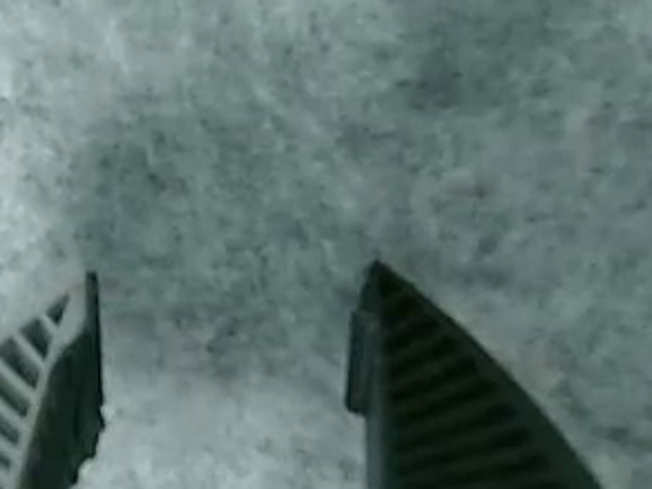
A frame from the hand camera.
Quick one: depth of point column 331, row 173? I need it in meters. approx. 0.120 m
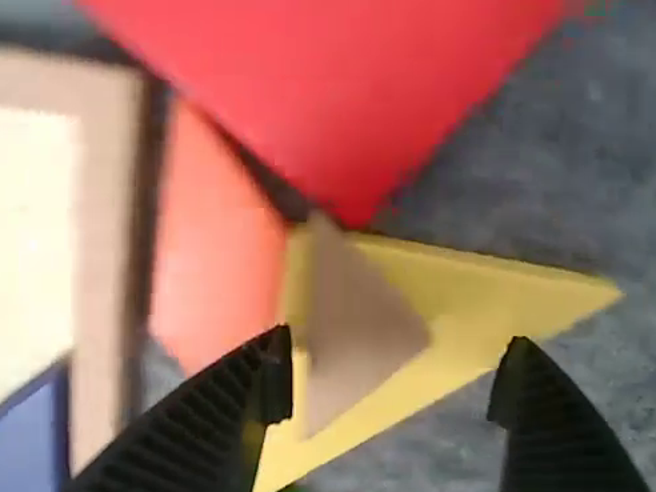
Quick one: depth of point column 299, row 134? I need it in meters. approx. 0.115 m
